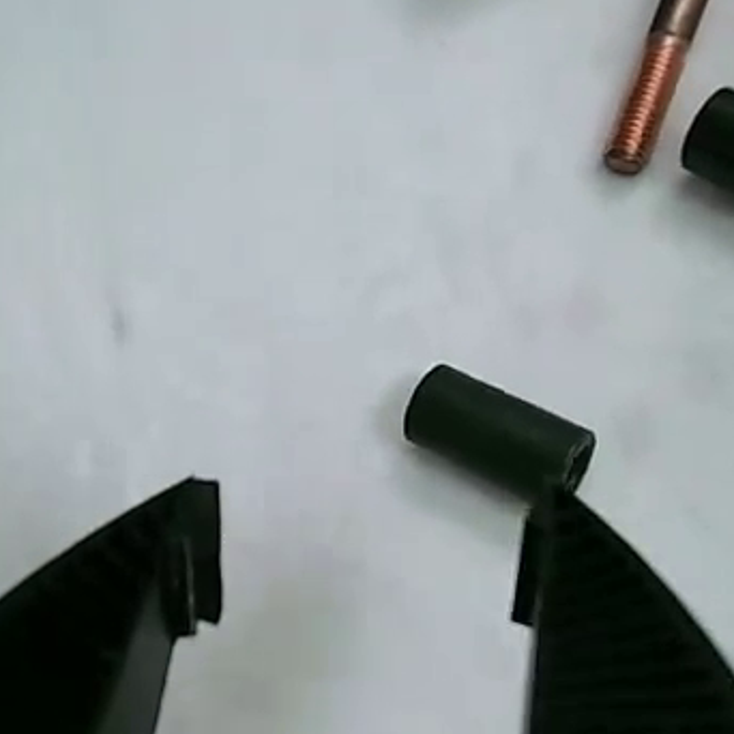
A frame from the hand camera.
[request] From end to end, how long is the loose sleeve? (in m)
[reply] ~0.035 metres
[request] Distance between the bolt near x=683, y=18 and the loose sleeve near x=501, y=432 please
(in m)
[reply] ~0.101 metres
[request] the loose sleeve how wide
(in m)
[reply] ~0.017 metres
